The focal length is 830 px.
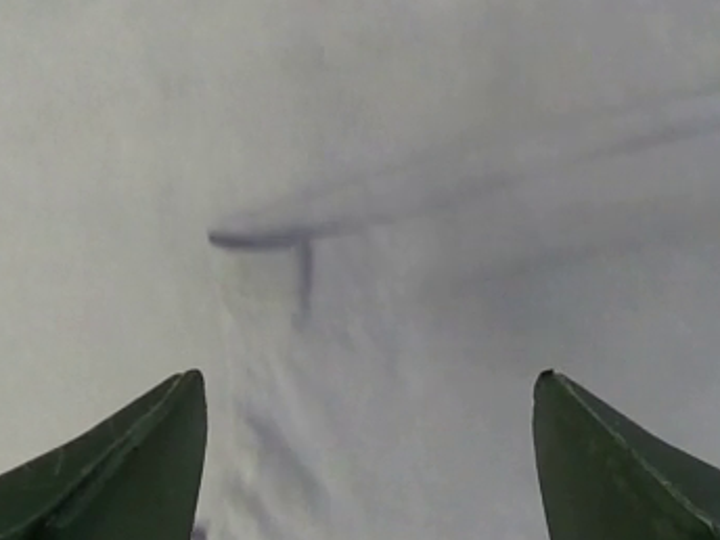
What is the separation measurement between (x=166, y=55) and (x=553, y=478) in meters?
0.142

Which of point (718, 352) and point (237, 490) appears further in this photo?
point (237, 490)

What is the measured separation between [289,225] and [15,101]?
83mm

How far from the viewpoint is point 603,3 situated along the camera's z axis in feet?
0.586

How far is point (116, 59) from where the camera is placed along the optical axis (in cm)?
21.3

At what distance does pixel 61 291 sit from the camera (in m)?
0.235

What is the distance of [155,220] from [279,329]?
44 millimetres

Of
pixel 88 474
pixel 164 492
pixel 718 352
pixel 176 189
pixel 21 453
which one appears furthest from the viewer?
pixel 21 453

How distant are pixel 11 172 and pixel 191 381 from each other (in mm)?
121

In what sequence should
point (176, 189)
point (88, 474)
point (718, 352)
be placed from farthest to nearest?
1. point (176, 189)
2. point (718, 352)
3. point (88, 474)

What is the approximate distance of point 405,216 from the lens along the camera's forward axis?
203mm

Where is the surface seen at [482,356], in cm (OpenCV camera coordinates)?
(3.1, 2.2, 20.6)

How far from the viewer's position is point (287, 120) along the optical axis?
205 mm

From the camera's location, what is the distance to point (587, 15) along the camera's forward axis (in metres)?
0.180

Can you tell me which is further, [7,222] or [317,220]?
[7,222]

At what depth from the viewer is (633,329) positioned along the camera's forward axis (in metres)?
0.194

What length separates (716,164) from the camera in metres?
0.181

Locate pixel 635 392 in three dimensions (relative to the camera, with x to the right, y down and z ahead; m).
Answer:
(0.067, 0.030, 0.198)

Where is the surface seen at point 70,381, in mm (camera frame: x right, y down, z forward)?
(-85, 33, 241)

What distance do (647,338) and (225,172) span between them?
0.369 feet

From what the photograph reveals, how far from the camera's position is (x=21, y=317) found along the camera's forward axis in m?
0.240

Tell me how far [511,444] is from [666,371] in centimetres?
4.3

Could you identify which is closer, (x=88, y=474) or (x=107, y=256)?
(x=88, y=474)
